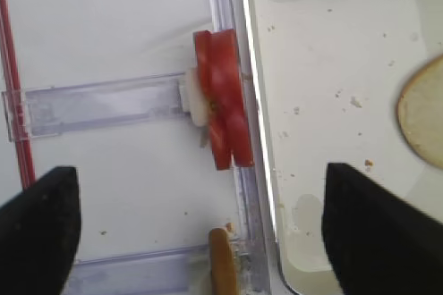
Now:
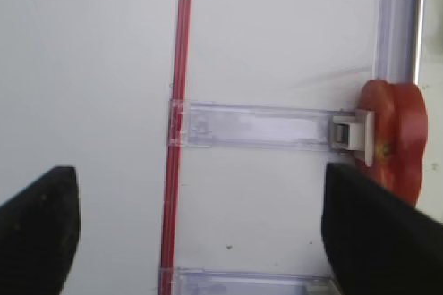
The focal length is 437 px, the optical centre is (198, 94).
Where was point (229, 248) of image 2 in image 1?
[103, 233]
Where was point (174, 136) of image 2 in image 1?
[16, 130]
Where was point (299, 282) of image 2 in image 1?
[180, 255]
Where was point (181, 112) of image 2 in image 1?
[19, 103]
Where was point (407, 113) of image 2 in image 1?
[221, 61]
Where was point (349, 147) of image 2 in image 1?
[183, 108]
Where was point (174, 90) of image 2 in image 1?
[6, 81]
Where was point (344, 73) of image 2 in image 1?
[184, 30]
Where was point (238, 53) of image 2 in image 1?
[68, 29]
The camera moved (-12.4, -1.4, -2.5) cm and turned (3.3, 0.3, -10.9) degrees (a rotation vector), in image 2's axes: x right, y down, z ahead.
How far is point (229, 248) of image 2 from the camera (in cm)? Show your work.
Same point in image 1: (103, 233)
Lens distortion: small
Without the rotation = (103, 233) rotated by (-3.3, -0.3, 10.9) degrees = (71, 240)
Disparity in x = 71 - 229 = -158 px
Pixels from centre = 71 - 198 = -127 px
Depth = (focal length · move right - pixels from centre · move ahead) / disparity = (437 · (-12.4) - (-127) · (-2.5)) / (-158) = (-5418.8 - 317.5) / (-158) = -5736.3 / (-158) = 36.3 cm
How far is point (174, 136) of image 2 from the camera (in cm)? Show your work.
Same point in image 1: (16, 130)
Lens distortion: small
Without the rotation = (16, 130) rotated by (-3.3, -0.3, 10.9) degrees = (7, 120)
Disparity in x = 7 - 174 = -167 px
Pixels from centre = 7 - 198 = -191 px
Depth = (focal length · move right - pixels from centre · move ahead) / disparity = (437 · (-12.4) - (-191) · (-2.5)) / (-167) = (-5418.8 - 477.5) / (-167) = -5896.3 / (-167) = 35.3 cm
